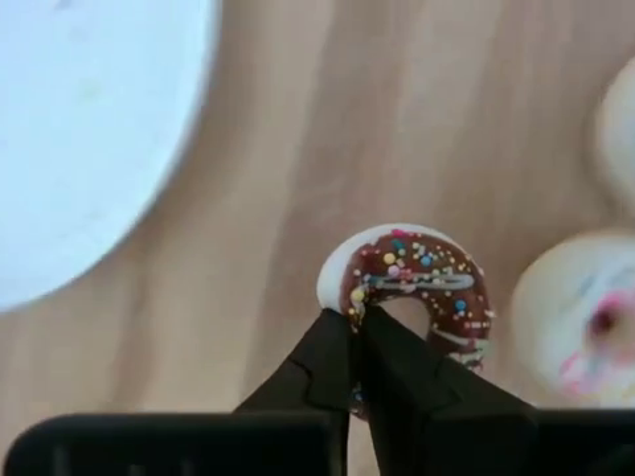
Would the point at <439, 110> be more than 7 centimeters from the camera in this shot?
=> yep
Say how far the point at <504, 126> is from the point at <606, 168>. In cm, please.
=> 3.1 centimeters
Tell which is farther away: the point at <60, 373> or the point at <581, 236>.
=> the point at <60, 373>
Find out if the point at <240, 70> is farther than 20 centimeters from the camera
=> nope
